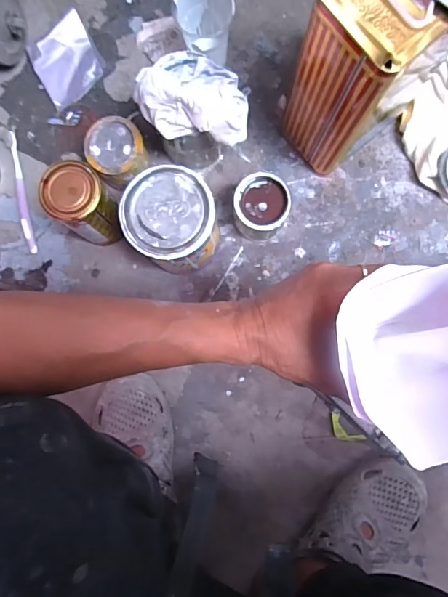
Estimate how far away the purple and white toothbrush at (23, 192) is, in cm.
60.3
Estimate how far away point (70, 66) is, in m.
0.594
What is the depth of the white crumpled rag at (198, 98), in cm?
47.9
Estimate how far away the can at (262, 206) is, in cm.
56.5
